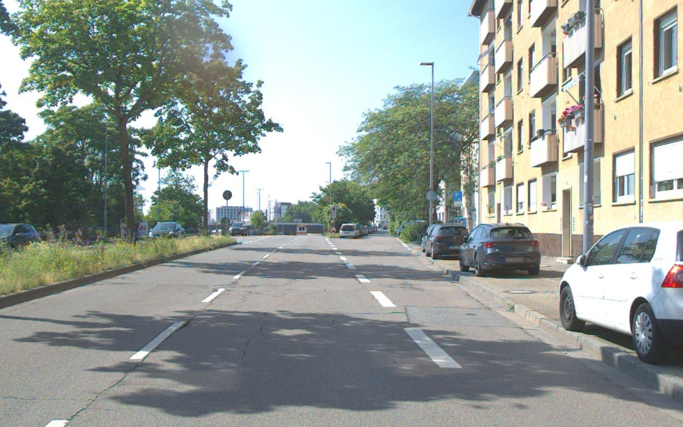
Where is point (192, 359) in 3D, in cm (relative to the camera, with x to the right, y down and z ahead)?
(-166, 154, 844)

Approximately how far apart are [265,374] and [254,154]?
1450 inches

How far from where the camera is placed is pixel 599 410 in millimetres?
6388

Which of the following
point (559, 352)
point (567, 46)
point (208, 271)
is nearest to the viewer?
point (559, 352)

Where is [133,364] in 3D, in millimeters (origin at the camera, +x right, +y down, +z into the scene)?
(-2183, 1512, 7996)

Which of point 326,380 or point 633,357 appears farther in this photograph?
point 633,357

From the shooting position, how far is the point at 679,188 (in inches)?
694

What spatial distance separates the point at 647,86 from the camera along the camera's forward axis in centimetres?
1911

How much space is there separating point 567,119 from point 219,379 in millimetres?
19907

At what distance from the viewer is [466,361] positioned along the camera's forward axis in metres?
8.62

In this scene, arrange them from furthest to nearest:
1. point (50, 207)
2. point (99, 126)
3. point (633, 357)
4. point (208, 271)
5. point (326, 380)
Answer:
point (99, 126) → point (50, 207) → point (208, 271) → point (633, 357) → point (326, 380)

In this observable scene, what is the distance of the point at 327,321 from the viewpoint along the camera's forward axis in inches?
462

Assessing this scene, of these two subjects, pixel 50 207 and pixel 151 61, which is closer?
pixel 151 61

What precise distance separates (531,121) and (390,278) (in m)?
15.4

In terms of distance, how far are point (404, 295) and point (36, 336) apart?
839cm

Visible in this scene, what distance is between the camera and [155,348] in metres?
8.98

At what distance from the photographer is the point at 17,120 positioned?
4825 centimetres

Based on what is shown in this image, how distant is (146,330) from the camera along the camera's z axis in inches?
411

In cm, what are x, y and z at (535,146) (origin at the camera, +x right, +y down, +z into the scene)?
(783, -258, 3063)

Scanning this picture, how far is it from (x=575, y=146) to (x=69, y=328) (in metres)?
18.2

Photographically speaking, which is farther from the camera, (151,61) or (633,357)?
(151,61)

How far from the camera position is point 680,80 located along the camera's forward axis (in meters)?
17.3

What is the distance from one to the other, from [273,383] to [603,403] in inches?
118
